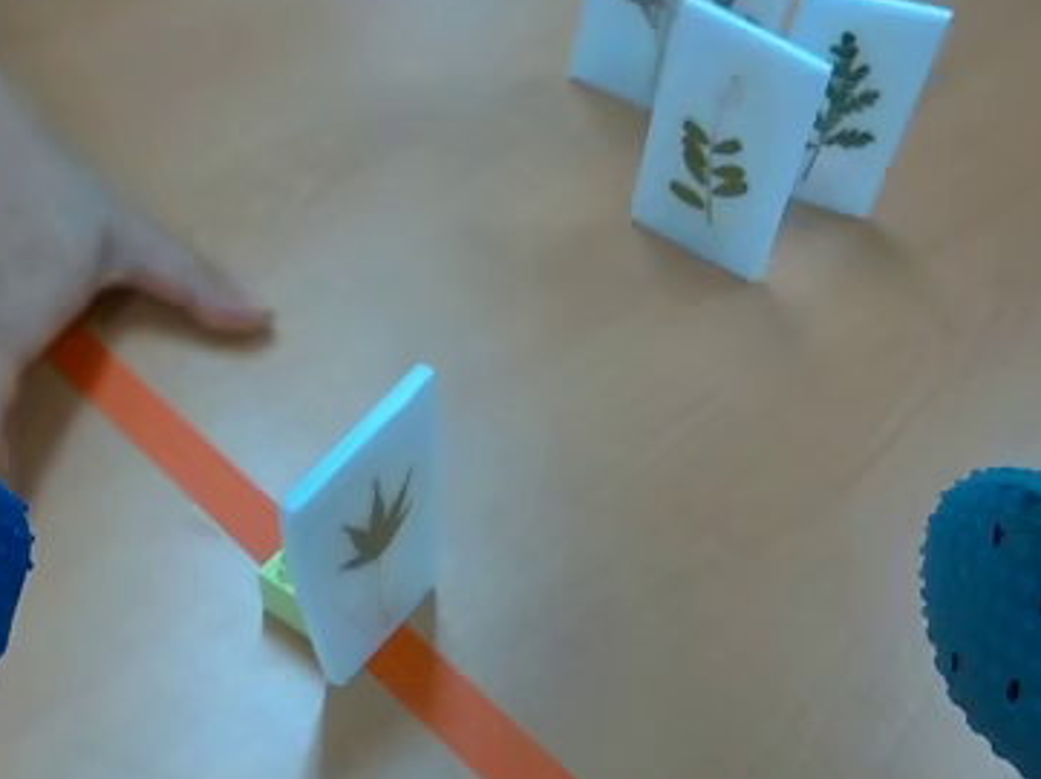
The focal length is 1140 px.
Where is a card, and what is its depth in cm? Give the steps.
Pixel: (739, 96)
Edges: (654, 115), (799, 163)
Size in the image = √((799 − 654)² + (163 − 115)²) = 153 px
Physical size ≈ 5.9 cm
Depth = focal length × physical size ÷ size in the image = 1140 × 5.9 ÷ 153 = 44.0 cm
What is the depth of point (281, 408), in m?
0.41
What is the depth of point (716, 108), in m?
0.43
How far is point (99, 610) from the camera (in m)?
0.35
